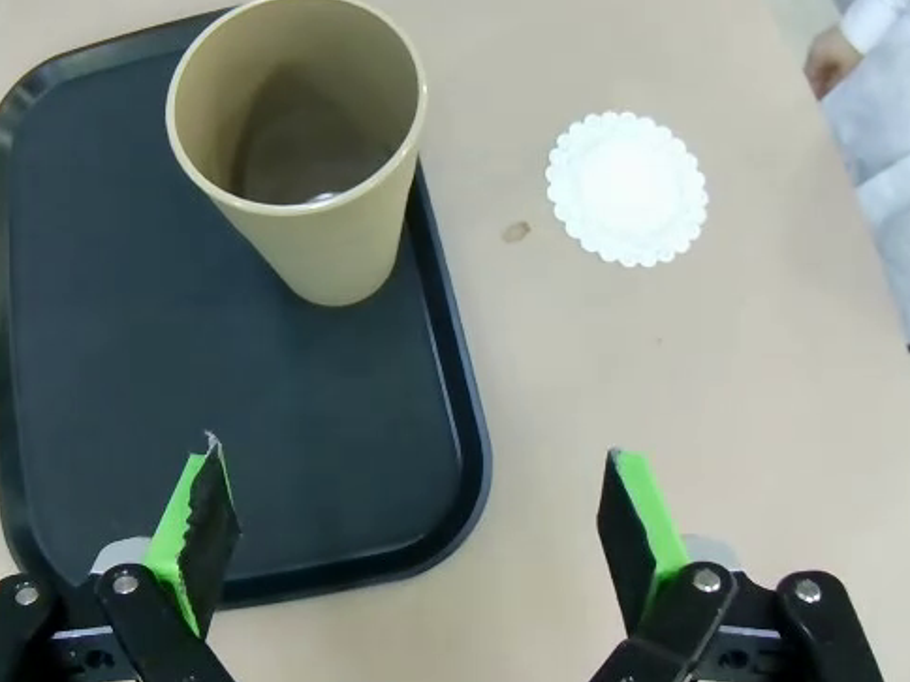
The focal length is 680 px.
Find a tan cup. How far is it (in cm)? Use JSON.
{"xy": [298, 94], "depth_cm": 28.3}
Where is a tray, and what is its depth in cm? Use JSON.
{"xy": [140, 329], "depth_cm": 34.9}
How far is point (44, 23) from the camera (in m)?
0.410
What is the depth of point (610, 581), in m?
0.321
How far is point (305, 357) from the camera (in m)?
0.346
